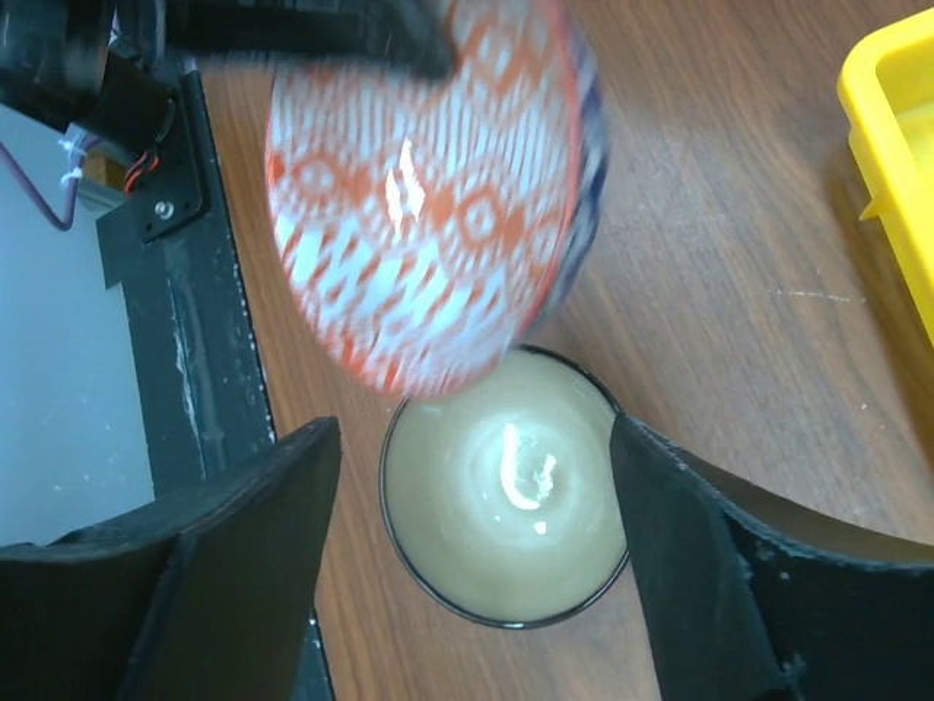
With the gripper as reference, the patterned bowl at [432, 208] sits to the left.
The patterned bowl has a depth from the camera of 188mm.
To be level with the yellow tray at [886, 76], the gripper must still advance 174mm.
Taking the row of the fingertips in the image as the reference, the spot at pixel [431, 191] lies above it.
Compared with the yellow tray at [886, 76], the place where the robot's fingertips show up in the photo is lower.
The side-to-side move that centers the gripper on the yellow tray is 181mm right.
